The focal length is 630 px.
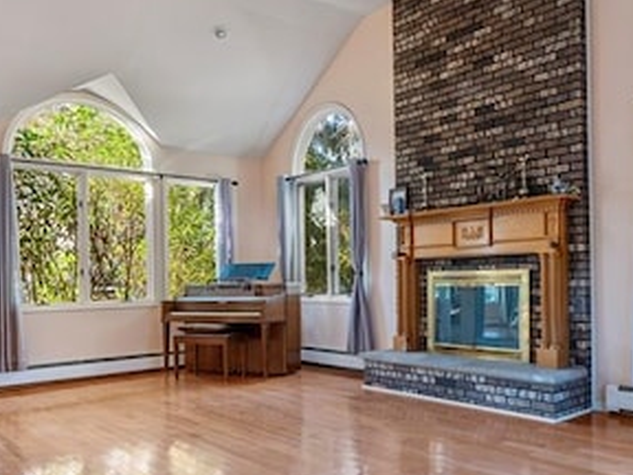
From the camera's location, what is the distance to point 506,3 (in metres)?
5.31

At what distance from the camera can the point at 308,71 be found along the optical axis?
7556mm

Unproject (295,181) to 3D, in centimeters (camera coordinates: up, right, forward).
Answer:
(67, -19, 800)

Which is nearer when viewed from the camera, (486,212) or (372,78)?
(486,212)

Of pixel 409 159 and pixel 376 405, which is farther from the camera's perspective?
pixel 409 159

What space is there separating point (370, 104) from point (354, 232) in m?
1.41

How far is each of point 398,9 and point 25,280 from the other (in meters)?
4.73

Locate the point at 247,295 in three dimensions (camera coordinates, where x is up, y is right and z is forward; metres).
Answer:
(-0.65, -0.69, 7.12)

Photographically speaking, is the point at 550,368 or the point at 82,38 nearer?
the point at 550,368

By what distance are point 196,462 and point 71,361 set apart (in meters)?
3.86

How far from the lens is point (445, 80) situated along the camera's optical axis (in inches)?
234

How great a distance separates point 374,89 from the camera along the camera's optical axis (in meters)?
6.95

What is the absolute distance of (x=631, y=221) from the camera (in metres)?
4.36

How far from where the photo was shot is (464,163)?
18.7 feet

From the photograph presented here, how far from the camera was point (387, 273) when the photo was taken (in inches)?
261

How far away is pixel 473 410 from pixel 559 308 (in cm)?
105

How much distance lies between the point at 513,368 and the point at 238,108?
4638 millimetres

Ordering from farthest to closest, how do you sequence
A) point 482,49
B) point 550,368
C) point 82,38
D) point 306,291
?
1. point 306,291
2. point 82,38
3. point 482,49
4. point 550,368

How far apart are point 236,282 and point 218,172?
1.81 m

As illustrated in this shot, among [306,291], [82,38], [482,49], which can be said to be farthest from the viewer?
[306,291]

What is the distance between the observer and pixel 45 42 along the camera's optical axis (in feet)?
21.2

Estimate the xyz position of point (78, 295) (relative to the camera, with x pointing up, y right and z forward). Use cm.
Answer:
(-65, -248, 746)

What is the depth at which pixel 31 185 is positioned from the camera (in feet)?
24.0
